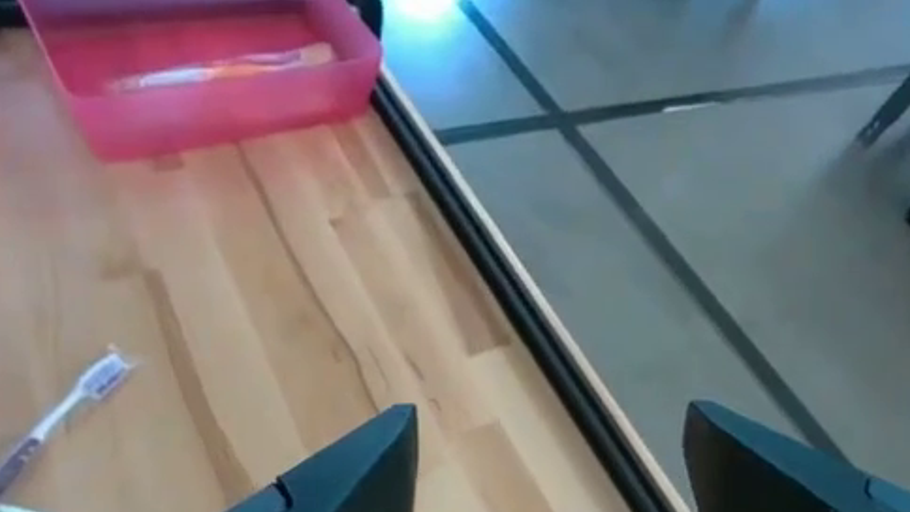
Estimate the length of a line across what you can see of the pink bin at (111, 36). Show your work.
Physical size ≈ 26.4 cm
Edge pixels: (57, 78), (375, 78)
Apparent size = 375 − 57 = 318 px
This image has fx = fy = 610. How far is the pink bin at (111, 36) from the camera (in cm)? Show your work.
Distance = focal length × physical size / apparent size = 610 × 26.4 / 318 = 50.6 cm
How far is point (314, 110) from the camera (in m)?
0.552
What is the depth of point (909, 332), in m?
2.003
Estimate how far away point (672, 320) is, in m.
1.747
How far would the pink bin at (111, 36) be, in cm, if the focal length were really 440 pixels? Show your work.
Distance = focal length × physical size / apparent size = 440 × 26.4 / 318 = 36.5 cm
